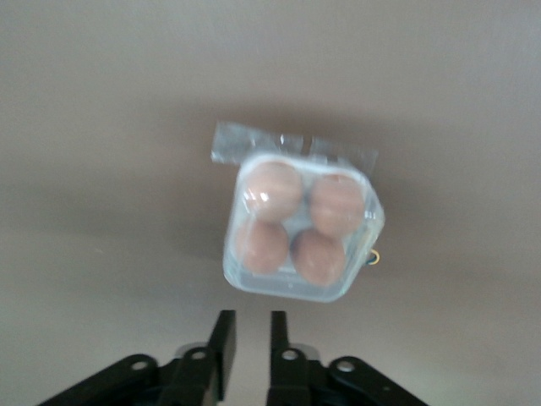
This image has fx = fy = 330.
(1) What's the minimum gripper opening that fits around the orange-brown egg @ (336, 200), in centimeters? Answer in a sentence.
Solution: To grasp the orange-brown egg @ (336, 200), the gripper must open about 3.9 cm.
